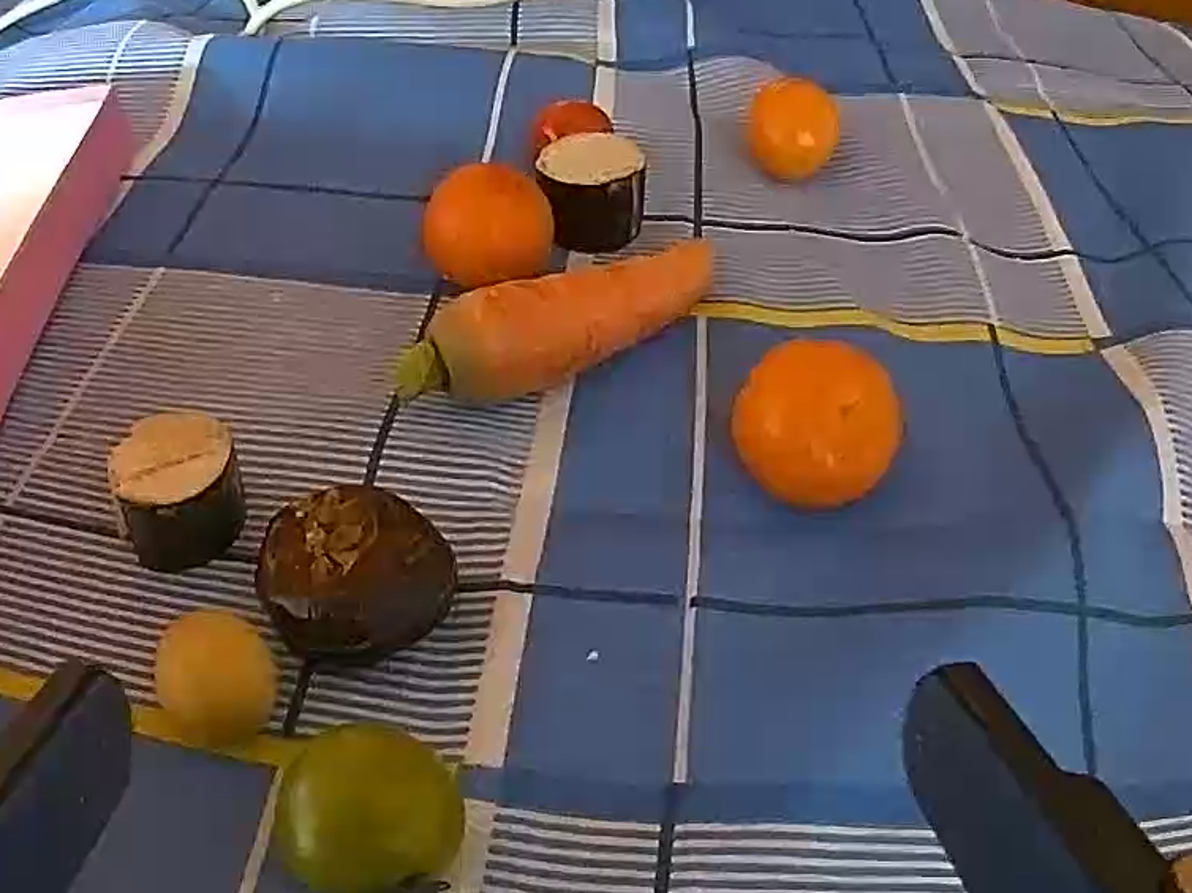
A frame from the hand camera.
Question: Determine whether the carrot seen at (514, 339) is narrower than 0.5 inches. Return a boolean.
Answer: False

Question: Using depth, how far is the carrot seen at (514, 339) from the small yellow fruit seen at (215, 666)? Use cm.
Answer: ~10.7 centimetres

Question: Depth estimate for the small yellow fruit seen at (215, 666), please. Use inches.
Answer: ~6.9 inches

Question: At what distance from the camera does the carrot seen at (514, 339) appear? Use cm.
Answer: ~23.8 centimetres

